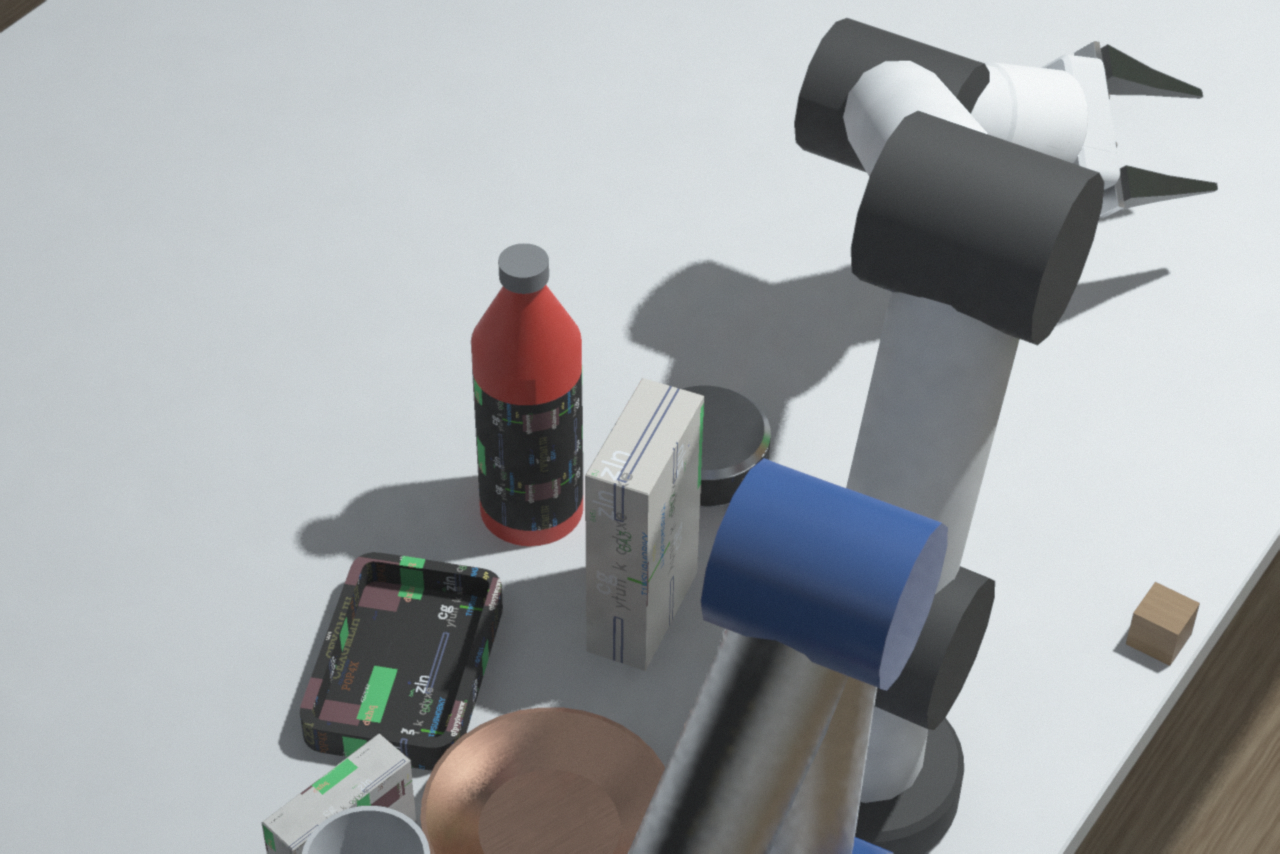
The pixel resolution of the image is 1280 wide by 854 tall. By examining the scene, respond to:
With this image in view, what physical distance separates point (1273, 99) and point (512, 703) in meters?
0.817

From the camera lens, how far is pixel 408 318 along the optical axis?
174.7cm

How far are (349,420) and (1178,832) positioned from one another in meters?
1.173

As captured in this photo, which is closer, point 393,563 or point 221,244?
point 393,563

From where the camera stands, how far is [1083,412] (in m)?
1.689

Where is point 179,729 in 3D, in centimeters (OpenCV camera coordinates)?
(-27.7, 18.2, 149.7)

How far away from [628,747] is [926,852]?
0.184m

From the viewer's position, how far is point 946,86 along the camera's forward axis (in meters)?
1.549

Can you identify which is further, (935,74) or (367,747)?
(935,74)

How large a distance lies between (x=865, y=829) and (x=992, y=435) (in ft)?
0.866

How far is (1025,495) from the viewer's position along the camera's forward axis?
1.636m

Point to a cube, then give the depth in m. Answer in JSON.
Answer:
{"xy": [1162, 623], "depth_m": 1.522}

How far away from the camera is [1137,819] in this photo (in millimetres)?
2505

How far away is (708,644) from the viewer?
1.546 metres

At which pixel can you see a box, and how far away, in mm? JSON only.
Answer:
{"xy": [343, 791], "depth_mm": 1377}

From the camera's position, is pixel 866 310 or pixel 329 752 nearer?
pixel 329 752

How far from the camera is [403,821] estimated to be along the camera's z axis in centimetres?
133.4

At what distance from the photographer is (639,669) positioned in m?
1.532

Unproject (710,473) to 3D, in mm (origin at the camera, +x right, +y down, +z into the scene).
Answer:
(45, 30, 1601)
